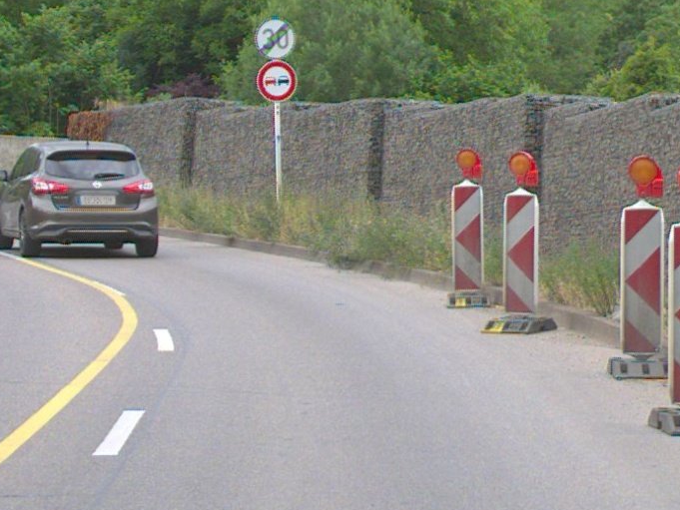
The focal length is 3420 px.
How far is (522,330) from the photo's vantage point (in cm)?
2915

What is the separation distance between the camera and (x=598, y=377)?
2406 cm

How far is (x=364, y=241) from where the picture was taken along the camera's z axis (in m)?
42.4

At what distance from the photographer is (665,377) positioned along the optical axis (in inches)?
935

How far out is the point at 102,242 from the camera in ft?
145

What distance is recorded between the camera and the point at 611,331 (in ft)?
95.8

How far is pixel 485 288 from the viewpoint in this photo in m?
33.3

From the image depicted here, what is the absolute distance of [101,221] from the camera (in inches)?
1727

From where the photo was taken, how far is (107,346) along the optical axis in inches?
1061

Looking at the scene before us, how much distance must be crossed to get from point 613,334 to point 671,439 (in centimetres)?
964

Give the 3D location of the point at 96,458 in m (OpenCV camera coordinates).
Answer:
(-1.25, 1.04, 17.69)

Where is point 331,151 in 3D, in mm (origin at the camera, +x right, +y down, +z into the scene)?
(-129, -1549, 51204)

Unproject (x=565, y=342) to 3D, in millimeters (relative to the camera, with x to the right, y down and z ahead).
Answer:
(1866, 725, 28257)
